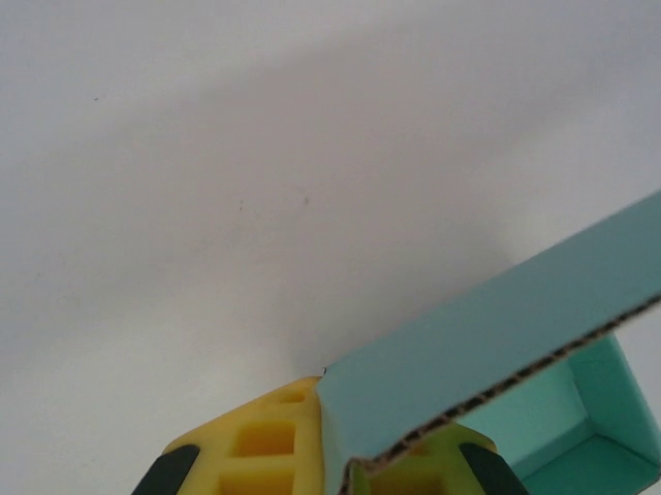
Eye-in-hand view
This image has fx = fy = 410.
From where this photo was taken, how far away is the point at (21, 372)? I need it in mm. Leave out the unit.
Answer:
209
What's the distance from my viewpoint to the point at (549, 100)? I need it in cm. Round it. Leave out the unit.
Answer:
28
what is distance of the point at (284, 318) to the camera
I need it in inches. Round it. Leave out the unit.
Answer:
9
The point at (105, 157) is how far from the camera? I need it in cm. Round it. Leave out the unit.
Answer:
24
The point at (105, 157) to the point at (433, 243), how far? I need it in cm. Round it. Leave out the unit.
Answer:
21
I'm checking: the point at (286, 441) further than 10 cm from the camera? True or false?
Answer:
false
